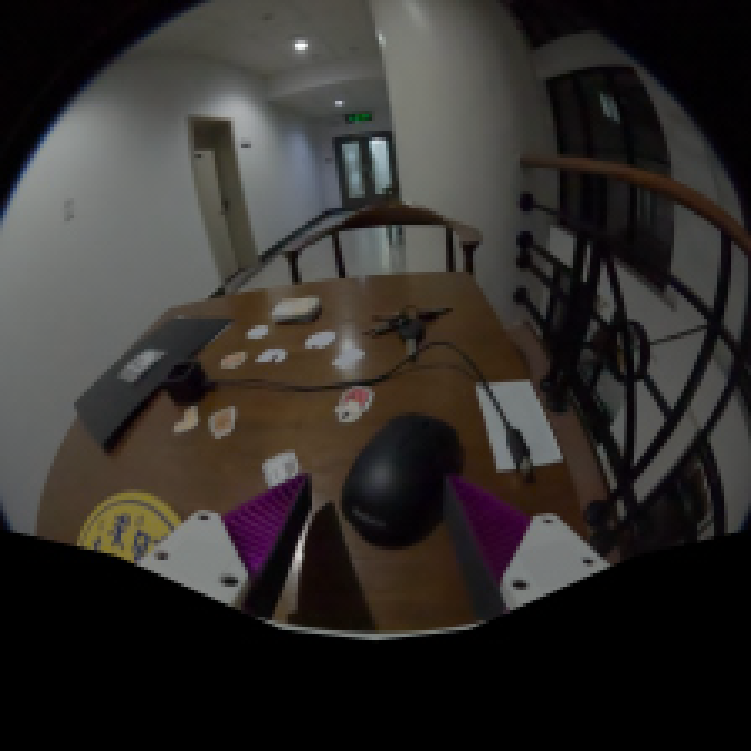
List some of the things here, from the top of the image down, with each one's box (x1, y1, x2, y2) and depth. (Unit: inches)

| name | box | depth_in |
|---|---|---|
| wooden chair | [285, 201, 483, 285] | 41.7 |
| white box | [272, 298, 322, 322] | 16.6 |
| small paper sticker | [305, 332, 335, 349] | 14.8 |
| black cable | [208, 342, 533, 479] | 7.8 |
| small paper sticker | [332, 345, 365, 369] | 13.5 |
| small paper sticker | [117, 349, 164, 382] | 15.4 |
| small paper sticker | [221, 352, 248, 369] | 14.3 |
| small black box | [164, 362, 208, 406] | 11.5 |
| white paper sheet | [476, 382, 563, 473] | 10.1 |
| small paper sticker | [335, 386, 376, 422] | 11.0 |
| small paper sticker | [208, 406, 238, 439] | 10.9 |
| small paper sticker | [174, 406, 198, 436] | 11.0 |
| black computer mouse | [342, 412, 463, 546] | 6.5 |
| small paper sticker | [262, 453, 298, 489] | 8.9 |

